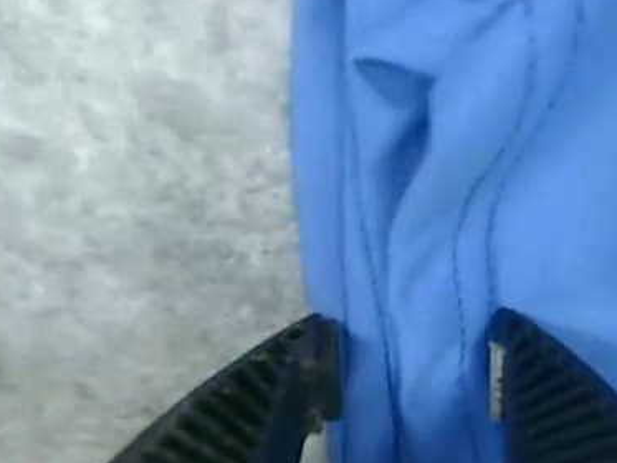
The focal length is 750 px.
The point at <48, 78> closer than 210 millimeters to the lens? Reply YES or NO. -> YES
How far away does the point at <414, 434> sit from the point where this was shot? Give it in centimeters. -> Around 11.8 centimeters.
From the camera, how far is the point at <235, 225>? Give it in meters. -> I'd say 0.114 meters.
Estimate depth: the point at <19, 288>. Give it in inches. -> I'd say 4.5 inches.
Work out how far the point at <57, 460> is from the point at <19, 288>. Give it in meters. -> approx 0.032 meters
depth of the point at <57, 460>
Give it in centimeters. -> 12.9 centimeters from the camera.
